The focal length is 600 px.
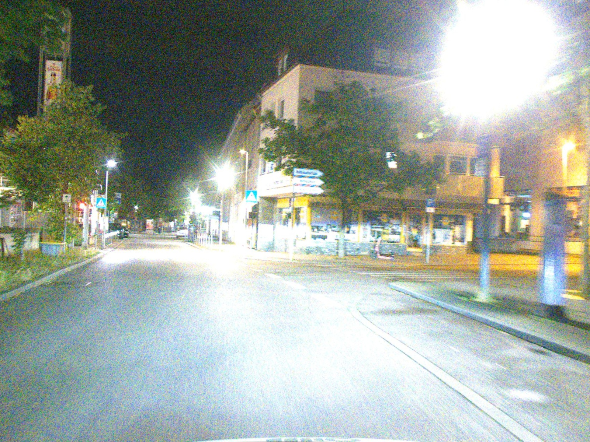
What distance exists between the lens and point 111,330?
8.10m

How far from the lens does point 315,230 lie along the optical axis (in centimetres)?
3324

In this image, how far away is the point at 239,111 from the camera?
4946 cm

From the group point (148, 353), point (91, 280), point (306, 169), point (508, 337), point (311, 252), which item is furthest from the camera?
point (311, 252)

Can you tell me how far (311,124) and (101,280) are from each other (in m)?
19.2

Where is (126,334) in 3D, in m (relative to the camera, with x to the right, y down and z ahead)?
(-2.22, 1.43, 7.79)

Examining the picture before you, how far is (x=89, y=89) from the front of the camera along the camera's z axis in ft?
76.8

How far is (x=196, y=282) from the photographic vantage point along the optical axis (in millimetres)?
14670

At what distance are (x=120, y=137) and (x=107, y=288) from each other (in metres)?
13.5

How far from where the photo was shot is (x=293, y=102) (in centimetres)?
3235

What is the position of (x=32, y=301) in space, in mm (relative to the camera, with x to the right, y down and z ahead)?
(-4769, 1388, 10719)

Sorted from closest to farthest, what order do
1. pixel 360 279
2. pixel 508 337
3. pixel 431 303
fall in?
pixel 508 337
pixel 431 303
pixel 360 279

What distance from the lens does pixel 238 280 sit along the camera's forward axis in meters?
15.5

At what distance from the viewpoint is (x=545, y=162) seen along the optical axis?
39.4 m

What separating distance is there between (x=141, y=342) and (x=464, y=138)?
28555 mm

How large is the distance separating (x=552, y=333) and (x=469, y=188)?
2618cm

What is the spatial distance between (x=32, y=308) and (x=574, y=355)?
8143 millimetres

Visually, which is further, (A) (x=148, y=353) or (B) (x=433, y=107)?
(B) (x=433, y=107)

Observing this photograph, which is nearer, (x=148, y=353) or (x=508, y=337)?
(x=148, y=353)

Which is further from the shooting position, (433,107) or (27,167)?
(433,107)

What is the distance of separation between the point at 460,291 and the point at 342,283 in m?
3.16

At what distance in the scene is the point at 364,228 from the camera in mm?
34091

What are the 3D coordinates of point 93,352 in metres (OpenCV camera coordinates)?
(-2.31, 1.44, 6.78)
